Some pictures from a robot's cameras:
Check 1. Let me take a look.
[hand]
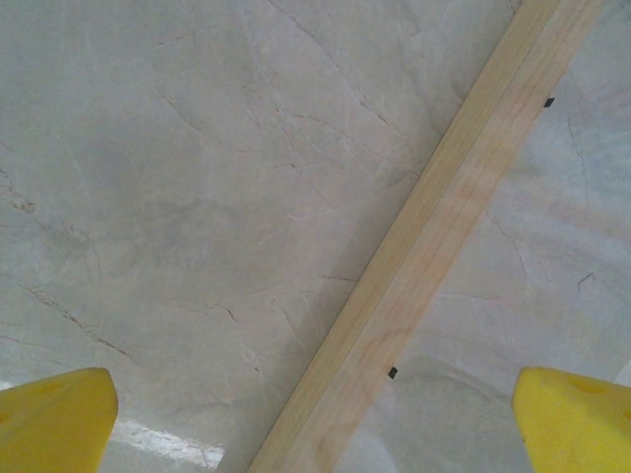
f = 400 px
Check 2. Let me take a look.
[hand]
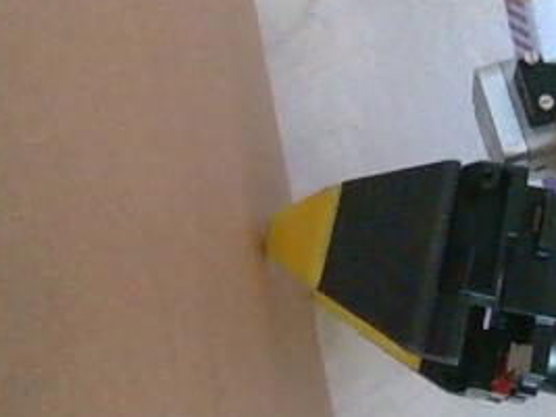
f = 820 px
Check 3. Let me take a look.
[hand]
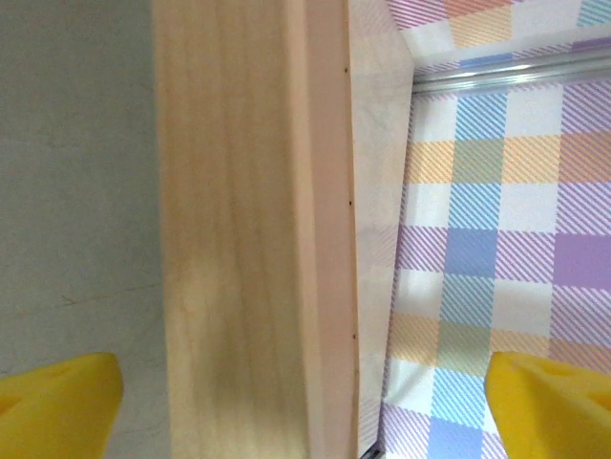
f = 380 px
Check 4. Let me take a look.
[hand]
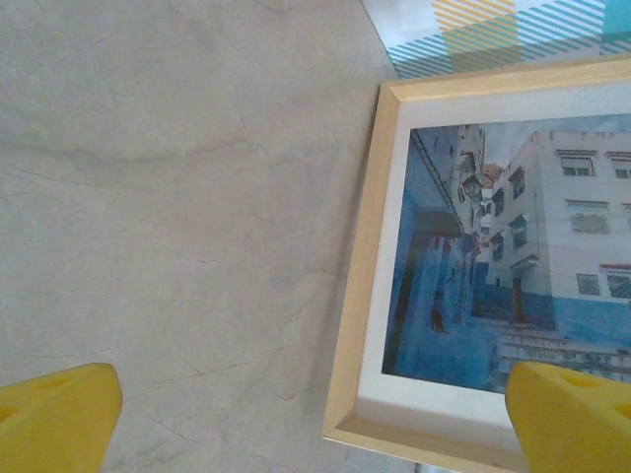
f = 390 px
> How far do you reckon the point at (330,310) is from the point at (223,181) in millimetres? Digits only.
203
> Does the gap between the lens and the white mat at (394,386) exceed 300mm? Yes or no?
Yes
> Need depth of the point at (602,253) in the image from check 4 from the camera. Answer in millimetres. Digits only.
346
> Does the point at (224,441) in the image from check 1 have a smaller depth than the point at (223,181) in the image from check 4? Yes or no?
Yes
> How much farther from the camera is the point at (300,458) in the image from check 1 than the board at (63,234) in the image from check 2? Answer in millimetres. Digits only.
20
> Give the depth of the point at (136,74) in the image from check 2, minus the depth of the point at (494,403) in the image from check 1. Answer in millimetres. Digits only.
-36
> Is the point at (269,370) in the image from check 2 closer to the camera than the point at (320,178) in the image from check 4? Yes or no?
Yes
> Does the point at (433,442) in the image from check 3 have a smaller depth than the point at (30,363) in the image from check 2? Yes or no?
No
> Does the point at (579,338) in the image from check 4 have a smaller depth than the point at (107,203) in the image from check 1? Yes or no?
No
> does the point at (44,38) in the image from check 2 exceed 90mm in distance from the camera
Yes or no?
Yes
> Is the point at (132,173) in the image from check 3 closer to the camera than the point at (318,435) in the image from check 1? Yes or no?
No
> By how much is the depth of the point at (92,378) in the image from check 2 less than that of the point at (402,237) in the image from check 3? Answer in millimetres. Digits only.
628
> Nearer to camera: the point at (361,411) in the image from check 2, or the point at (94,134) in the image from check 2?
point at (94,134) in the image from check 2
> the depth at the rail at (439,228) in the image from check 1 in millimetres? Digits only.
154
